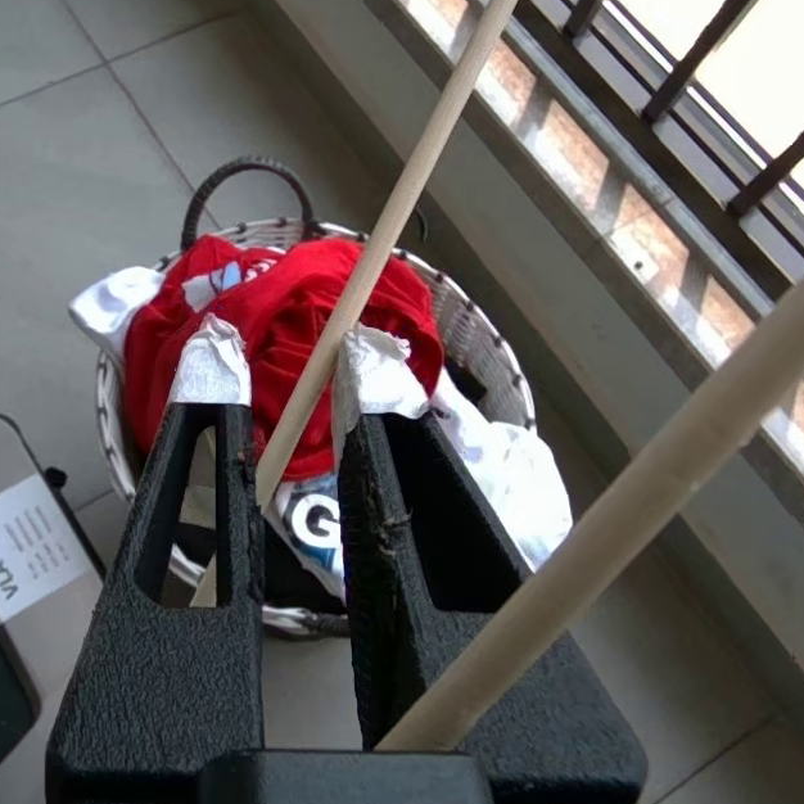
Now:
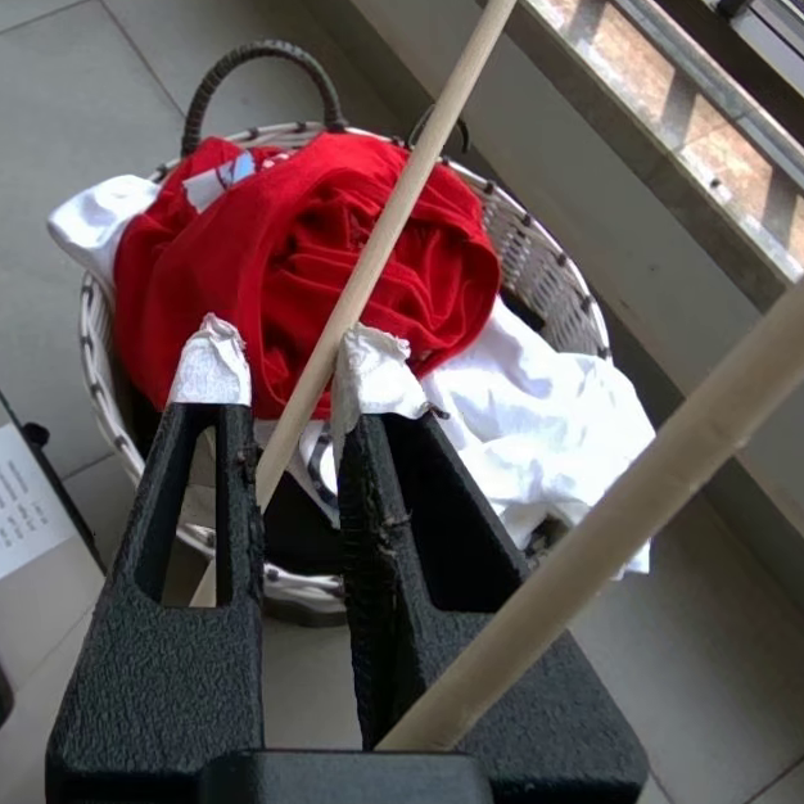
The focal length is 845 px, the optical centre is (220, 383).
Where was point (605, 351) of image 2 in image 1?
[531, 421]
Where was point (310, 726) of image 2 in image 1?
[290, 727]
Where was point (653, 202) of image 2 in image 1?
[590, 275]
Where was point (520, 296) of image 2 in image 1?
[467, 367]
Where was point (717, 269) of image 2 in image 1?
[643, 336]
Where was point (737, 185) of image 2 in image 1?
[658, 266]
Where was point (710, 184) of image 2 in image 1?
[634, 265]
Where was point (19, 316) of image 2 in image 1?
[37, 362]
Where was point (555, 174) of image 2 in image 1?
[511, 242]
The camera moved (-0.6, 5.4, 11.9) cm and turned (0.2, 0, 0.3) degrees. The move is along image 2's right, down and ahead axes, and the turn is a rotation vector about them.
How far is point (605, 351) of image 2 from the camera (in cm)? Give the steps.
In image 1: (531, 421)
Lens distortion: small
With the camera's turn undone = (531, 421) rotated by (-0.2, 0, -0.3) degrees = (531, 422)
Shift in x = 531 − 605 = -74 px
Pixels from centre = 531 − 220 = 311 px
Depth = (focal length × move right − pixels from centre × move ahead) ÷ shift = (845 × (-0.6) − 311 × 11.9) ÷ (-74) = (-507 − 3700.9) ÷ (-74) = -4207.9 ÷ (-74) = 56.9 cm
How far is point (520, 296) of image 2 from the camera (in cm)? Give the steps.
In image 1: (467, 367)
Lens distortion: small
With the camera's turn undone = (467, 367) rotated by (-0.2, 0, -0.3) degrees = (467, 369)
Shift in y = 369 − 296 = 73 px
Pixels from centre = 369 − 383 = -14 px
Depth = (focal length × move down − pixels from centre × move ahead) ÷ shift = (845 × 5.4 − (-14) × 11.9) ÷ 73 = (4563 − (-166.6)) ÷ 73 = 4729.6 ÷ 73 = 64.8 cm
